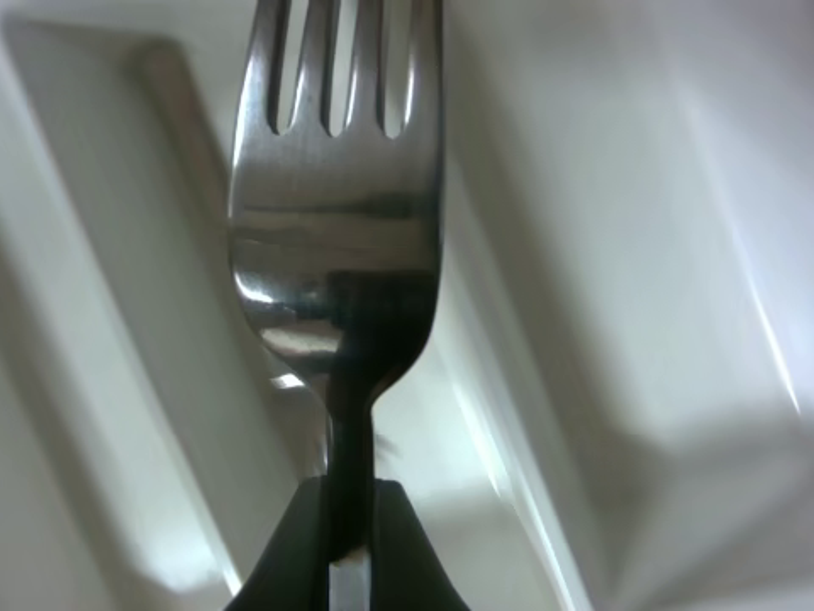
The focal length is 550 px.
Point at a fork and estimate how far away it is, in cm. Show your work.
Location: (336, 243)
Edges: (234, 280), (438, 280)
Apparent size = 438 - 234 = 204 px
Physical size ~ 2.7 cm
Depth = focal length * physical size / apparent size = 550 * 2.7 / 204 = 7.3 cm
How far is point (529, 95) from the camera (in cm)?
18.4
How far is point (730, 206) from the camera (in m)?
0.179
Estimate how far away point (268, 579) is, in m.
0.061
